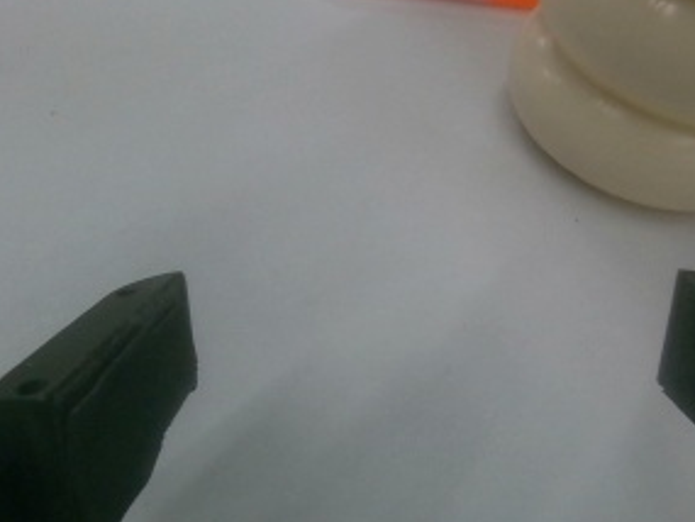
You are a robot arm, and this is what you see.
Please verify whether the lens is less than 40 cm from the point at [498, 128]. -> yes
